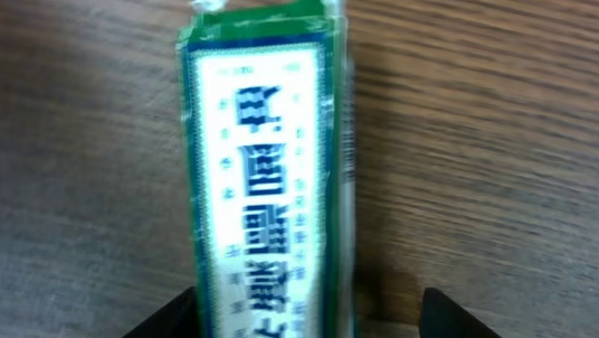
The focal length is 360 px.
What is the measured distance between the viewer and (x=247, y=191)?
6.2cm

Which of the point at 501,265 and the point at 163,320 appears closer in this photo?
the point at 163,320

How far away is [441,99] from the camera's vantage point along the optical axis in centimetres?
9.2

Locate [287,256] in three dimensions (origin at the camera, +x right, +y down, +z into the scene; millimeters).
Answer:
(-2, 15, 63)

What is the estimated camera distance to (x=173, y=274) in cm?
10.1

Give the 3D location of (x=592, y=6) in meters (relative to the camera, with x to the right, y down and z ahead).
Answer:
(0.074, -0.041, 0.087)

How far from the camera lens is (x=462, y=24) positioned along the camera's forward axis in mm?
90

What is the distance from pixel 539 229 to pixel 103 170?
11.8 centimetres

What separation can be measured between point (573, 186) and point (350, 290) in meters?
0.07

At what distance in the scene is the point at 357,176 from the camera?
95 mm

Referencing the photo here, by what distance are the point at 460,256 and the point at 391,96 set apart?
46mm

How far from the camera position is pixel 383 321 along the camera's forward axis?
0.10 meters

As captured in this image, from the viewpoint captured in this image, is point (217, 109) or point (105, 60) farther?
point (105, 60)

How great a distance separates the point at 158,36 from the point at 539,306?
12.5 centimetres

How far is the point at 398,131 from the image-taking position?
0.09 m

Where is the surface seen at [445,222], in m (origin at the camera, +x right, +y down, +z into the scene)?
(0.039, 0.014, 0.095)

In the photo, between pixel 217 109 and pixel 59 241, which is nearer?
pixel 217 109

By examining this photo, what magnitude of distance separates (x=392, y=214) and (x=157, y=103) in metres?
0.07

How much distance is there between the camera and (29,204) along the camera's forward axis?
0.335 ft

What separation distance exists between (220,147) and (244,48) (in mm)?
17

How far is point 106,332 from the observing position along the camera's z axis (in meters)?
0.10
